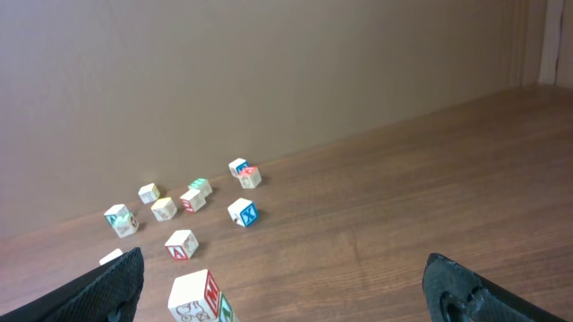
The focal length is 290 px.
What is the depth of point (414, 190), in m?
0.409
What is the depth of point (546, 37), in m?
0.559
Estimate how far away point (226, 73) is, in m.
0.566
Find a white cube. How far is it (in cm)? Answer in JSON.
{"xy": [243, 211], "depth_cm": 44.4}
